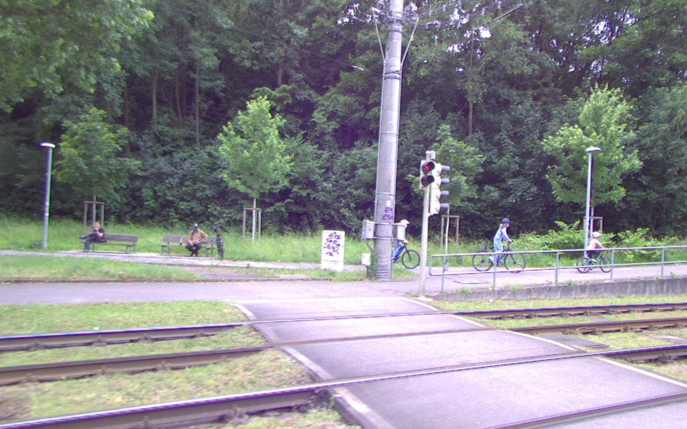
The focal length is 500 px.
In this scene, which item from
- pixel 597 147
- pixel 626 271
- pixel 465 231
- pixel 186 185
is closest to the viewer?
pixel 626 271

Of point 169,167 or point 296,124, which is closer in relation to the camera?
point 169,167

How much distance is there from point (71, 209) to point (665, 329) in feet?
109

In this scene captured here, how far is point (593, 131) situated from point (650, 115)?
635 cm

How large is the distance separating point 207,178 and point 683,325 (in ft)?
89.8

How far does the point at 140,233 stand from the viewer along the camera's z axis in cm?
2134

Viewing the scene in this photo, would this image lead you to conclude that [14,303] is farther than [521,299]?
No

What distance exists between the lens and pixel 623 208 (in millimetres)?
23671

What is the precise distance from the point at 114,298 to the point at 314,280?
15.6ft

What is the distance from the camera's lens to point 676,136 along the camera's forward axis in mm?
23103

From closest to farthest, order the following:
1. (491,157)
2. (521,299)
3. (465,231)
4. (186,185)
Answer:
(521,299)
(491,157)
(465,231)
(186,185)

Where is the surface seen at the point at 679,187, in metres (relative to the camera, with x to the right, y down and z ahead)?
(14.52, -1.11, 21.89)

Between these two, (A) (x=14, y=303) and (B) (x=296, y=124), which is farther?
(B) (x=296, y=124)

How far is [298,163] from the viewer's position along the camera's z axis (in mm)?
29607

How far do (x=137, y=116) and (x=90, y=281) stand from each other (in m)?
35.5

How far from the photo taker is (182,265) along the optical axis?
12.9m

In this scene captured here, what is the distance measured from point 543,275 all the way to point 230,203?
71.2 feet

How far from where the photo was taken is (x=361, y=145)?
30.4m

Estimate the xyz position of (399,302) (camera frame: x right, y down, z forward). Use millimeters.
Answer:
(1057, 1606, 9505)

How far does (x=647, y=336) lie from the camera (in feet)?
27.3

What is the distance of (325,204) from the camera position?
30.7 metres

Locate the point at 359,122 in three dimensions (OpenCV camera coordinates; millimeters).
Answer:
(1055, -5791, 33154)

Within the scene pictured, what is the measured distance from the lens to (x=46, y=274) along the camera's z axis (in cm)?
1114
